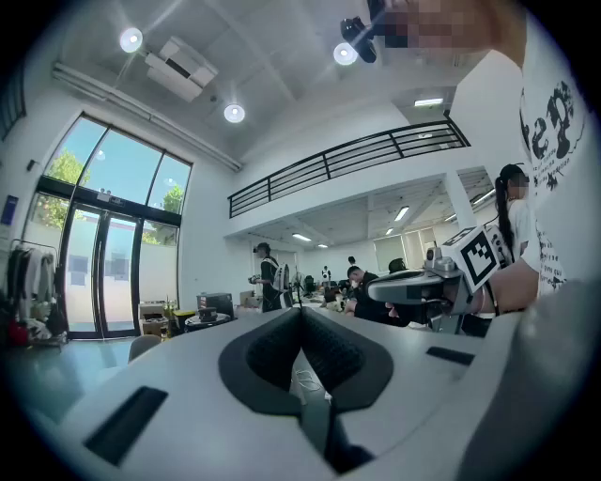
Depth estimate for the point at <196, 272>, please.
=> around 10.7 feet
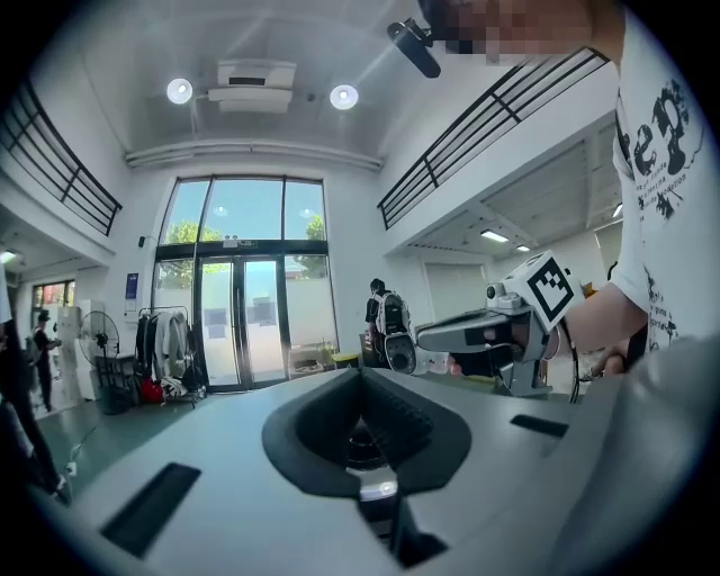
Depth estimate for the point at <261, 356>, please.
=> around 9.5 feet
